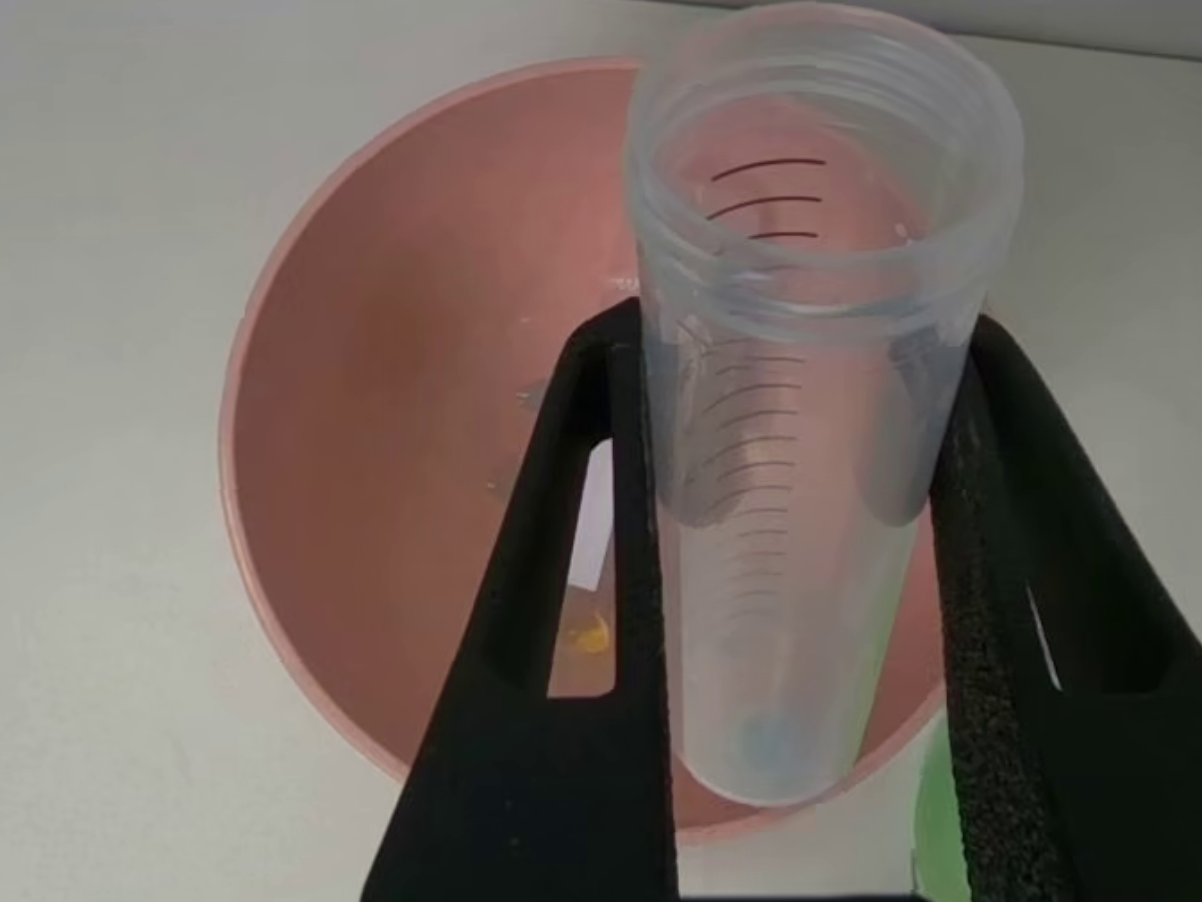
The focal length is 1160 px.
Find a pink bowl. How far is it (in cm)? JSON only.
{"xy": [452, 252], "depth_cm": 25.4}
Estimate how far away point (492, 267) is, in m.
0.263
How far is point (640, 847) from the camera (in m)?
0.070
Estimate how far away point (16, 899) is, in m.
0.254
